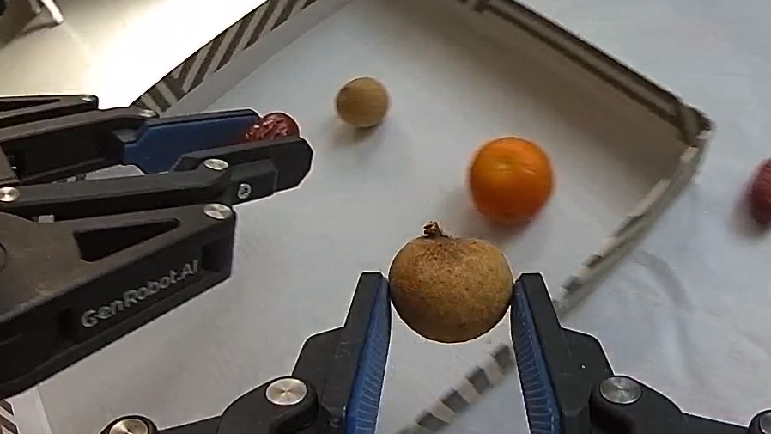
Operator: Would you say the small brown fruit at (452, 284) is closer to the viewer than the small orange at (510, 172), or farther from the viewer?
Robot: closer
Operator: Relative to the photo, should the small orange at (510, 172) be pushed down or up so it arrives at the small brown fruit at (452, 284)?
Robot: down
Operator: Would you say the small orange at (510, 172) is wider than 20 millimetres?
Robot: Yes.
